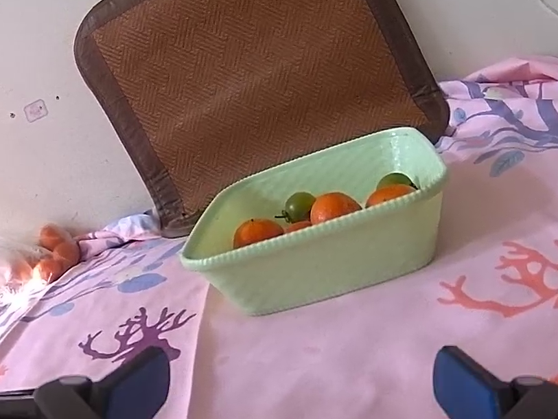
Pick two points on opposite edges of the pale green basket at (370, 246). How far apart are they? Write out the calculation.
Actual size ≈ 14.8 cm
Opposite edges: (191, 269), (443, 185)
Apparent size = sqrt((443 - 191)^2 + (269 - 185)^2) = 266 px
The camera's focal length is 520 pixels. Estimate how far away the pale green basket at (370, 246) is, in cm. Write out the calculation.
Depth = focal length * actual size / apparent size = 520 * 14.8 / 266 = 28.9 cm
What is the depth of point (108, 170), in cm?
63.9
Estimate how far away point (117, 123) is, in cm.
61.0
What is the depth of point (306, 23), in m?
0.560
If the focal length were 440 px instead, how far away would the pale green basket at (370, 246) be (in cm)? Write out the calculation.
Depth = focal length * actual size / apparent size = 440 * 14.8 / 266 = 24.5 cm
